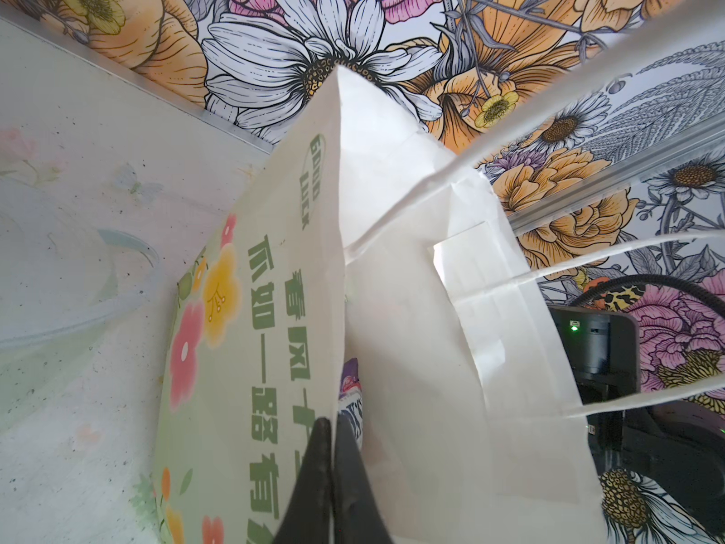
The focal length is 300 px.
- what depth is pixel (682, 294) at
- approximately 59.4 cm
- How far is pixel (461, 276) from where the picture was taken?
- approximately 20.5 cm
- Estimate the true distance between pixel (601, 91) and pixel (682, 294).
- approximately 36.4 cm
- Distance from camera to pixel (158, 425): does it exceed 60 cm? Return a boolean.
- false
